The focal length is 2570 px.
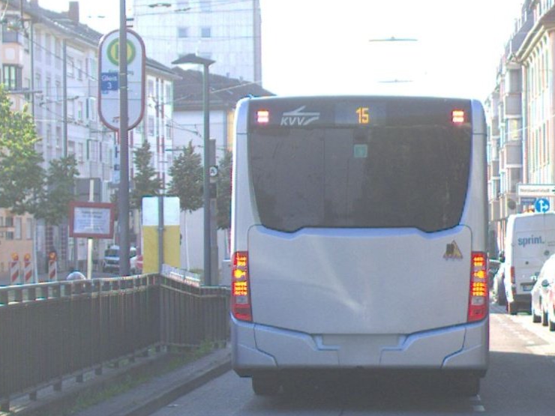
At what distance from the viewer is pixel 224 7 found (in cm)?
4498

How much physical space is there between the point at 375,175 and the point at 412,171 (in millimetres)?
365

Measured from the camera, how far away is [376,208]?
24497 millimetres

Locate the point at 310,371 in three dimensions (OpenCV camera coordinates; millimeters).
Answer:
(322, 1557, 24628)

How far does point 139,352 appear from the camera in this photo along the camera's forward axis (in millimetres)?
26649

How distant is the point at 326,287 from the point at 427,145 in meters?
1.64

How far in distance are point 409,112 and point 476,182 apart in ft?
3.00

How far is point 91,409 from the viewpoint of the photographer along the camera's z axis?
861 inches

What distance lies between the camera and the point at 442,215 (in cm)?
2445

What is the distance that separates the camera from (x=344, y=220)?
24.6m

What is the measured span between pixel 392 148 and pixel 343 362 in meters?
2.08

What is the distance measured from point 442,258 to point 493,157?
110cm

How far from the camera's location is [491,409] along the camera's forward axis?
25619 mm

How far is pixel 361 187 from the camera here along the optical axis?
80.4 feet

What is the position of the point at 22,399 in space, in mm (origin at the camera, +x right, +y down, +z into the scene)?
(-1901, 1419, 19180)

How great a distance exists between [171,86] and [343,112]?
6293mm

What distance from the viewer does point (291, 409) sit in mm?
25169

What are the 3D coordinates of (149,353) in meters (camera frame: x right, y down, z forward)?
(-1.37, 1.55, 27.54)
